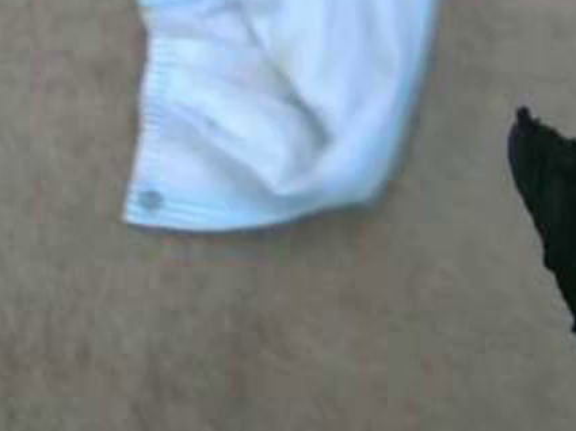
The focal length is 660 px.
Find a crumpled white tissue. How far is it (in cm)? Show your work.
Pixel: (289, 53)
Edge pixels: (143, 22), (429, 52)
Apparent span = √((429 - 143)² + (52 - 22)²) = 288 px
Physical span ≈ 9.8 cm
Depth = focal length · physical span / apparent span = 660 · 9.8 / 288 = 22.5 cm
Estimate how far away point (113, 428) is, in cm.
20.1
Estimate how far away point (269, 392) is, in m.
0.200
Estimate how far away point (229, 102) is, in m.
0.218
